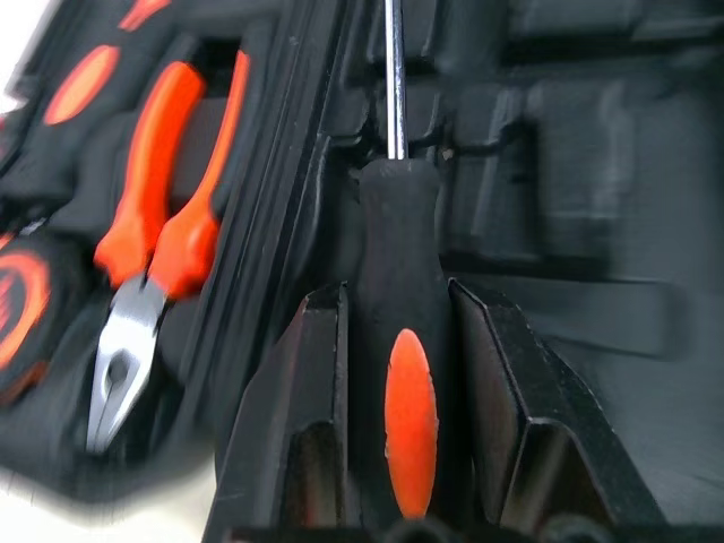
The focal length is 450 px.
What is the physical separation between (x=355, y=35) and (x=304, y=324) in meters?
0.105

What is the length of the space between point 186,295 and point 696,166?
0.136 metres

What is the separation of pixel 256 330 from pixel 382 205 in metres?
0.048

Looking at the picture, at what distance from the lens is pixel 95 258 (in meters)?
0.146

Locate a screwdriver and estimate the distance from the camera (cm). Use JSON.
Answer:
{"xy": [408, 417], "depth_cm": 7.3}

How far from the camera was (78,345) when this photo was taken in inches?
5.35

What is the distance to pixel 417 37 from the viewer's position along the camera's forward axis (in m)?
0.135

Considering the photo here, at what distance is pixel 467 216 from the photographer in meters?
0.113

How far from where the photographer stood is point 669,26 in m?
0.116

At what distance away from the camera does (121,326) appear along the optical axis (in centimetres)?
13.1

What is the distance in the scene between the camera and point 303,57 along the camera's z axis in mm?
137

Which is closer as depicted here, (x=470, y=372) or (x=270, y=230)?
(x=470, y=372)

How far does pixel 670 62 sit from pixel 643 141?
0.026m

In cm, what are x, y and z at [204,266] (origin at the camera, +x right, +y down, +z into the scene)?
(-4.5, -0.2, 12.8)

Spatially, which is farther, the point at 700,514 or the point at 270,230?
the point at 270,230

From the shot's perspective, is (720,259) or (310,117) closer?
(720,259)

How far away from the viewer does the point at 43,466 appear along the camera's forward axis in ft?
0.400

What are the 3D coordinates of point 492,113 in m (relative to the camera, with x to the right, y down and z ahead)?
(0.034, -0.041, 0.115)
